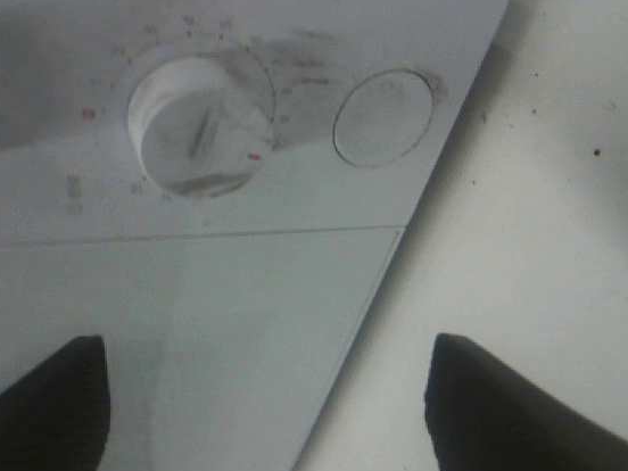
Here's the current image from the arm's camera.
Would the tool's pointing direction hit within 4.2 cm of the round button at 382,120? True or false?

false

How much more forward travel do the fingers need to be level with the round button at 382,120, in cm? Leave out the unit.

8.3

